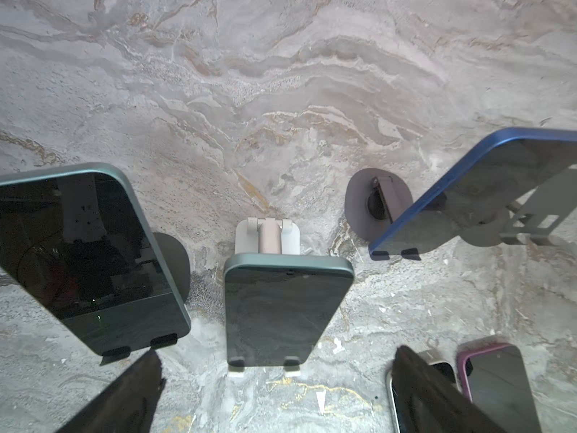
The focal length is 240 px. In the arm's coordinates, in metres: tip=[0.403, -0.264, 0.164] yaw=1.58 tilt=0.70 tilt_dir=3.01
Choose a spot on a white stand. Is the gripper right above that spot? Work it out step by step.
White stand: pixel (269, 236)
Where the gripper would land: (260, 330)
Offset right in the picture ≈ 0.010 m
Offset up in the picture ≈ 0.068 m
Picture right, in the arm's axes = (cos(yaw), sin(yaw)) = (cos(1.58), sin(1.58)) = (-0.009, 1.000)
Picture up, in the arm's axes = (-sin(yaw), cos(yaw)) = (-1.000, -0.009)
Move = offset right × picture right + offset up × picture up = 0.010 × (-0.009, 1.000) + 0.068 × (-1.000, -0.009) = (-0.068, 0.009) m
Goal = tip + move = (0.403, -0.264) + (-0.068, 0.009) = (0.335, -0.255) m
Distance to move = √((-0.068)² + 0.009²) = 0.069 m
Lined up (within 0.02 m)? 0.069 ≥ 0.02, so no
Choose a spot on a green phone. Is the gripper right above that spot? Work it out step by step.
Green phone: pixel (287, 311)
Where the gripper would land: (260, 330)
Offset right in the picture ≈ 0.015 m
Offset up in the picture ≈ 0.013 m
Picture right, in the arm's axes = (cos(yaw), sin(yaw)) = (cos(1.58), sin(1.58)) = (-0.009, 1.000)
Picture up, in the arm's axes = (-sin(yaw), cos(yaw)) = (-1.000, -0.009)
Move = offset right × picture right + offset up × picture up = 0.015 × (-0.009, 1.000) + 0.013 × (-1.000, -0.009) = (-0.013, 0.015) m
Goal = tip + move = (0.403, -0.264) + (-0.013, 0.015) = (0.390, -0.249) m
Distance to move = √((-0.013)² + 0.015²) = 0.01985 m
Lined up (within 0.02 m)? 0.01985 < 0.02, so yes
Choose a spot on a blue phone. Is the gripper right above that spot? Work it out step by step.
Blue phone: pixel (480, 188)
Where the gripper would land: (260, 330)
Offset right in the picture ≈ 0.139 m
Offset up in the picture ≈ 0.085 m
Picture right, in the arm's axes = (cos(yaw), sin(yaw)) = (cos(1.58), sin(1.58)) = (-0.009, 1.000)
Picture up, in the arm's axes = (-sin(yaw), cos(yaw)) = (-1.000, -0.009)
Move = offset right × picture right + offset up × picture up = 0.139 × (-0.009, 1.000) + 0.085 × (-1.000, -0.009) = (-0.086, 0.138) m
Goal = tip + move = (0.403, -0.264) + (-0.086, 0.138) = (0.317, -0.126) m
Distance to move = √((-0.086)² + 0.138²) = 0.163 m
Lined up (within 0.02 m)? 0.163 ≥ 0.02, so no
